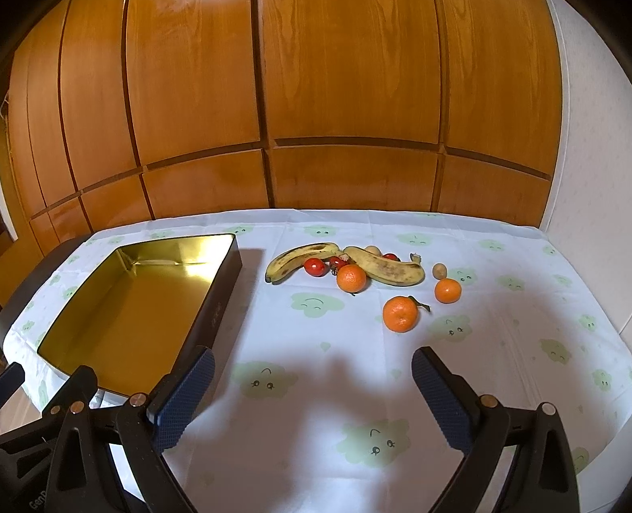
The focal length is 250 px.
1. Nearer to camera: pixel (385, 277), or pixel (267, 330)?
Pixel (267, 330)
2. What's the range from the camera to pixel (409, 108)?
Roughly 42.5 cm
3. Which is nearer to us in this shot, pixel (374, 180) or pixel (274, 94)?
Pixel (274, 94)
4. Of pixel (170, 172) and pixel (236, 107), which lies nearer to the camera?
Pixel (236, 107)
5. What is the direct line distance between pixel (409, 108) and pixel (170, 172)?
Roughly 58.7 cm
